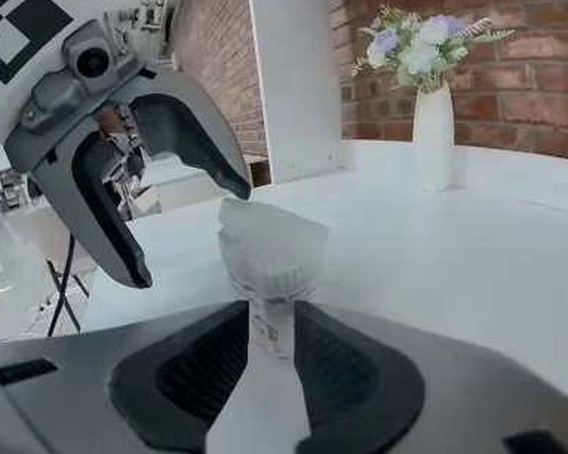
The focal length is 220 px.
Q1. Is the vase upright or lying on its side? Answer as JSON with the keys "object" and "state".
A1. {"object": "vase", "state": "upright"}

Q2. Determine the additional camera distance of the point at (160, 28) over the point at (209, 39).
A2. 79.9 cm.

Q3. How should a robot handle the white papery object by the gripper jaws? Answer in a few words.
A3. Grip it gently to avoid crushing it.

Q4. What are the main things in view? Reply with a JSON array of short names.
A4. ["robot grippers", "white table", "white papery object", "vase", "flowers", "brick wall"]

